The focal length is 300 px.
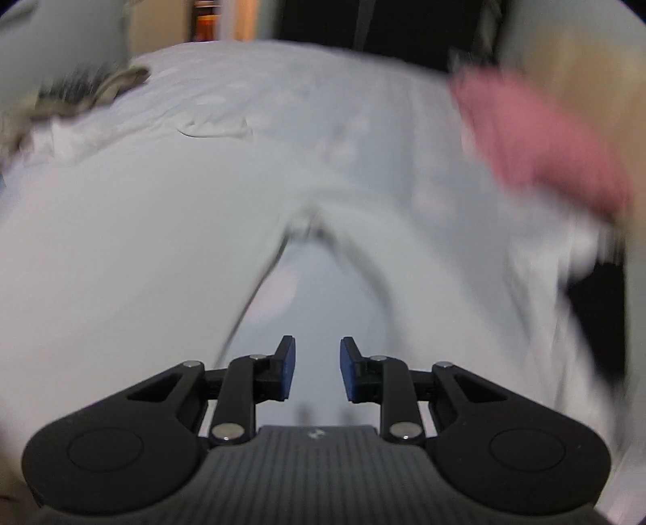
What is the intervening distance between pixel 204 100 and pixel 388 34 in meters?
2.046

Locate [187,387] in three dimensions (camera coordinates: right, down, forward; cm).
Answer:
(-3.6, 3.2, 7.3)

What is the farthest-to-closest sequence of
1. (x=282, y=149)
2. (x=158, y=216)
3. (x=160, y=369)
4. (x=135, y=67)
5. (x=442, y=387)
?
(x=135, y=67)
(x=282, y=149)
(x=158, y=216)
(x=160, y=369)
(x=442, y=387)

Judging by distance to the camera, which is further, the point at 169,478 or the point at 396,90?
the point at 396,90

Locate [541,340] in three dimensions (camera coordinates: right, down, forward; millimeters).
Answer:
(246, 79, 259)

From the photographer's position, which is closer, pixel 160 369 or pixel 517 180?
pixel 160 369

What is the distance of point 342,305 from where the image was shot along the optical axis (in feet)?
0.882

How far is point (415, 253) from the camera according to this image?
1.068ft

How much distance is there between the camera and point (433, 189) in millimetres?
425

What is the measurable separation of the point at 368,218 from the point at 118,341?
0.290 metres

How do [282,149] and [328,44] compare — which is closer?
[282,149]

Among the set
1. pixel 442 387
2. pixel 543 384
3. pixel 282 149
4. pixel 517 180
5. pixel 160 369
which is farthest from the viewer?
pixel 517 180

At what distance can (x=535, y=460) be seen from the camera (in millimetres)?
37

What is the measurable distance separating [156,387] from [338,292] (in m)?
0.214

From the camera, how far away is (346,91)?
687mm

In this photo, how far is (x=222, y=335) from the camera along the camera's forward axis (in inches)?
9.03

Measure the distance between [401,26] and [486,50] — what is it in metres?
0.695

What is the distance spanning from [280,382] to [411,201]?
0.356m

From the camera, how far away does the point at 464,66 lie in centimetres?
125.1

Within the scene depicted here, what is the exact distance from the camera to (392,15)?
164.5 centimetres

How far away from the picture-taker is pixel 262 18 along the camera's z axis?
6.092 feet

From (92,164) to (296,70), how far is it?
2.211 ft

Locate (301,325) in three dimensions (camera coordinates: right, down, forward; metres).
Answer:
(-0.014, 0.047, 0.250)
